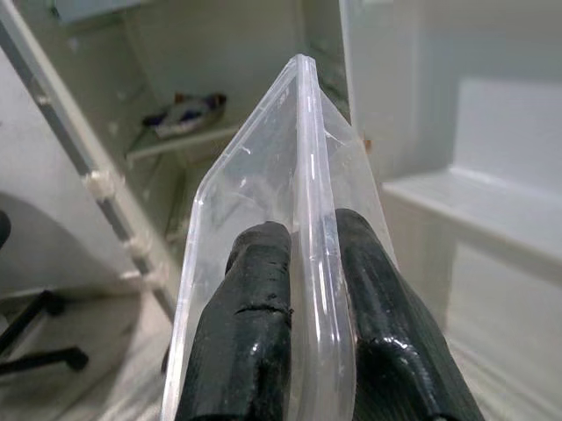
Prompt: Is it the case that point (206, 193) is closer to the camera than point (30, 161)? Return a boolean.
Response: True

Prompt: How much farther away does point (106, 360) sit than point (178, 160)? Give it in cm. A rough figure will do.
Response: Approx. 17 centimeters

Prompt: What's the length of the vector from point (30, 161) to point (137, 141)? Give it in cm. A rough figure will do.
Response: Approx. 52 centimeters

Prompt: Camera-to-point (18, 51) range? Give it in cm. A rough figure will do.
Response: Approx. 40 centimeters

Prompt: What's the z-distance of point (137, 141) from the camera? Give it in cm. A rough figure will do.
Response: Approx. 59 centimeters

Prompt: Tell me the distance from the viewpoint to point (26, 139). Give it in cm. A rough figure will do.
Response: Approx. 88 centimeters

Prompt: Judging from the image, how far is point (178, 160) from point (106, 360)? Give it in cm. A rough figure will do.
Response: Approx. 62 centimeters

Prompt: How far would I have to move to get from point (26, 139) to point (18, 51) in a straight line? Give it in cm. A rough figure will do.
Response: Approx. 59 centimeters

